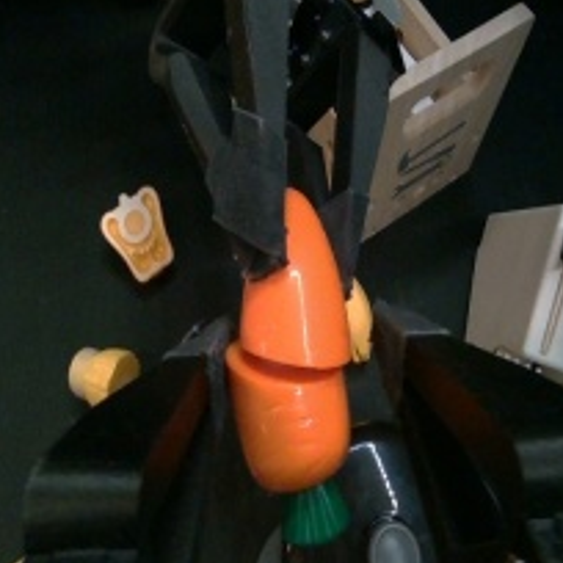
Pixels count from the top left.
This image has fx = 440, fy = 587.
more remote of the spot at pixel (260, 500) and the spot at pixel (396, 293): spot at pixel (396, 293)
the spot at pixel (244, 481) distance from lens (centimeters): 31.6
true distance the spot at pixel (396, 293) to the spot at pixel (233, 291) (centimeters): 13.9
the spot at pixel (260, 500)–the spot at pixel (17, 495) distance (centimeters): 17.5
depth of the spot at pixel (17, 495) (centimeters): 31.1
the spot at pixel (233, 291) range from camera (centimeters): 36.9
